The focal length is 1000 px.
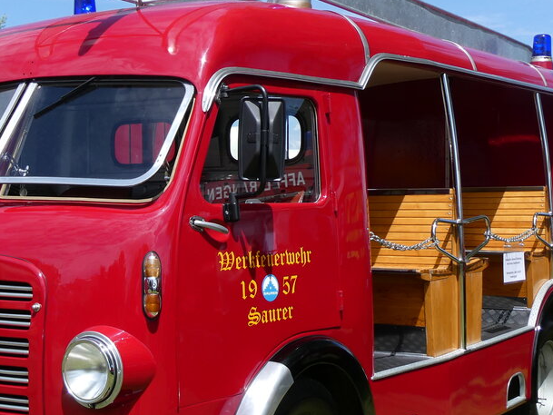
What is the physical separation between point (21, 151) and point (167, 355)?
121cm

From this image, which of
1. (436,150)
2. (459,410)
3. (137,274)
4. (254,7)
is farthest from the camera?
(436,150)

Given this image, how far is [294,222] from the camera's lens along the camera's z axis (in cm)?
462

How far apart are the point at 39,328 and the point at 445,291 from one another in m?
2.83

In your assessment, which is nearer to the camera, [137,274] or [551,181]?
[137,274]

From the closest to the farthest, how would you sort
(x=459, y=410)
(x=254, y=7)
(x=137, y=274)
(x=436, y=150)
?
(x=137, y=274), (x=254, y=7), (x=459, y=410), (x=436, y=150)

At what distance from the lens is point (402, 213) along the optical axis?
639 cm

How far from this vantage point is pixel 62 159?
429 cm

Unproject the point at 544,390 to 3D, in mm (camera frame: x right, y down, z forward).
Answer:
(1930, 1331, 7439)

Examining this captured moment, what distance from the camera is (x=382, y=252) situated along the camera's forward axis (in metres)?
6.33

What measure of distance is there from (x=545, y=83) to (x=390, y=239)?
2.12 metres

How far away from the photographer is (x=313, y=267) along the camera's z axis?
4720mm

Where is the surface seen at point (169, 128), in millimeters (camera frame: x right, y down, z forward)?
(-447, -330, 4168)

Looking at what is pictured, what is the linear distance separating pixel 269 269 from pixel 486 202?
377cm

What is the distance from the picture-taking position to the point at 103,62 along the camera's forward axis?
173 inches

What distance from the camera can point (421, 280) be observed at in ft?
19.6

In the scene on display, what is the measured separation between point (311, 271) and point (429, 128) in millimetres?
2980

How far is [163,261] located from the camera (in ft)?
12.8

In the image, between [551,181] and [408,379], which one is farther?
[551,181]

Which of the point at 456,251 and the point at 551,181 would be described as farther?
the point at 551,181

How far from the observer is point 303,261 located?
4.65 meters

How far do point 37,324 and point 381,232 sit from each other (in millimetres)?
3029

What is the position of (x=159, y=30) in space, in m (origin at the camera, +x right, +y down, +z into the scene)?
(-0.52, -0.78, 4.43)
